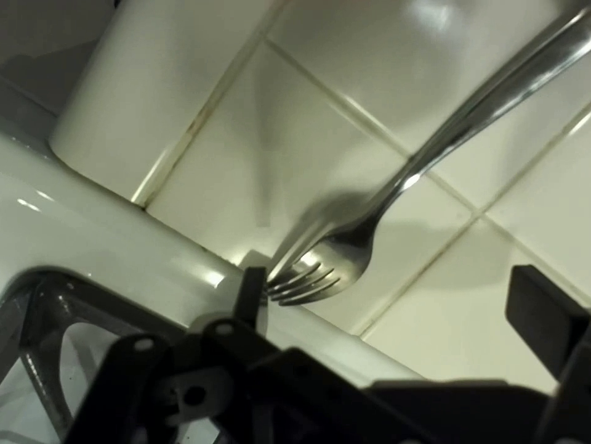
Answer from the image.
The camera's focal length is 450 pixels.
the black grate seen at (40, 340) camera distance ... 0.19 m.
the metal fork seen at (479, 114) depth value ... 0.17 m.
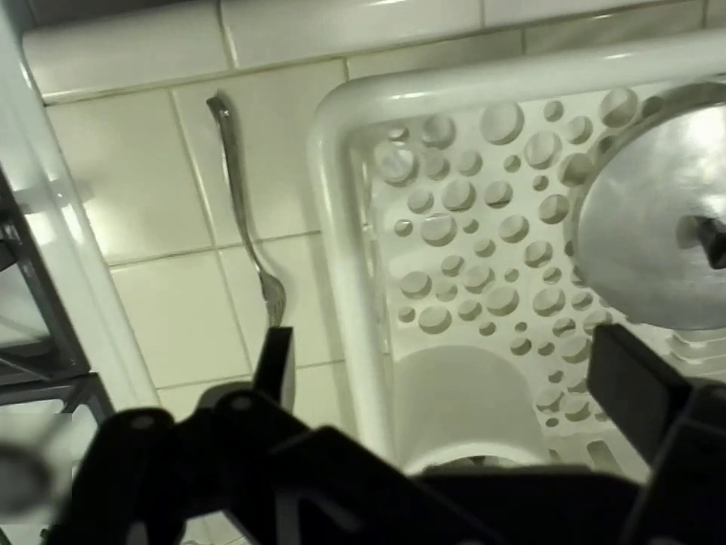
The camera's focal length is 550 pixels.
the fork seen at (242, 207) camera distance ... 0.38 m.
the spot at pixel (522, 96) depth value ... 0.25 m.
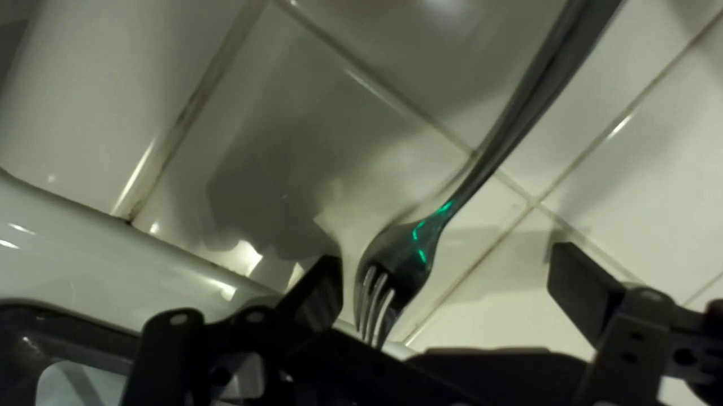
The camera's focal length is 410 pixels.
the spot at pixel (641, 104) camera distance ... 0.14 m.
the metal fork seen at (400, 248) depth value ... 0.14 m.
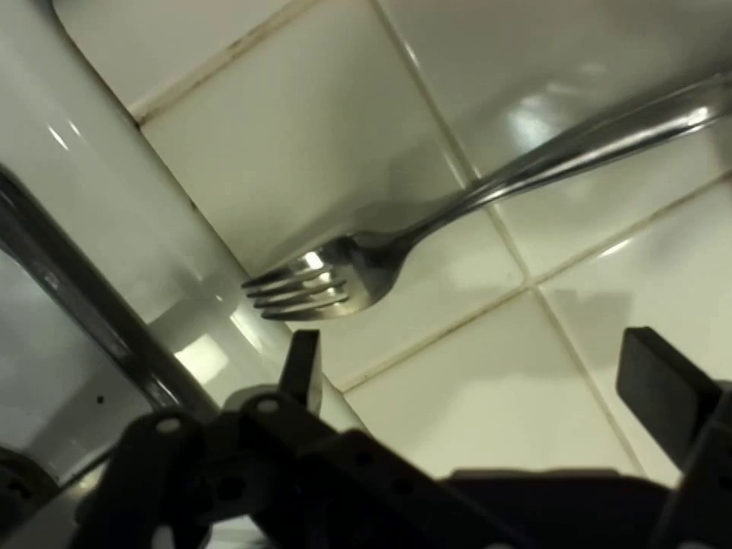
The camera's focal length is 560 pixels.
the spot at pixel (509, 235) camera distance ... 0.19 m.
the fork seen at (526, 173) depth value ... 0.18 m.
